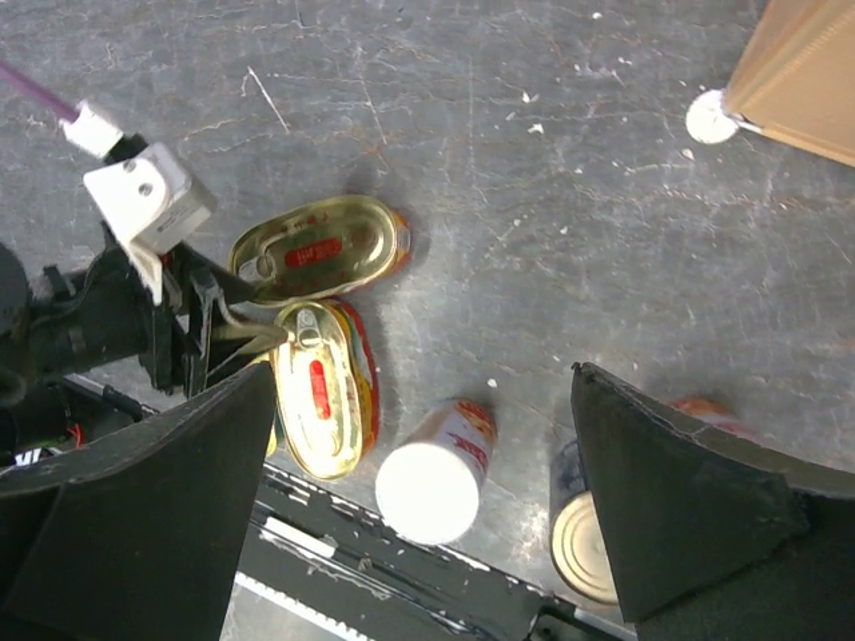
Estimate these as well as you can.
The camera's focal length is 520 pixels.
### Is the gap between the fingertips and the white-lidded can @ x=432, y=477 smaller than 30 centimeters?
Yes.

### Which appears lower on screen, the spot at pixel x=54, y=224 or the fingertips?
The fingertips.

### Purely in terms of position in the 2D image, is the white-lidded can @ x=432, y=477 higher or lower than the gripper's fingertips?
Lower.

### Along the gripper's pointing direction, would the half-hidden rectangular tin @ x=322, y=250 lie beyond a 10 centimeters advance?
Yes.

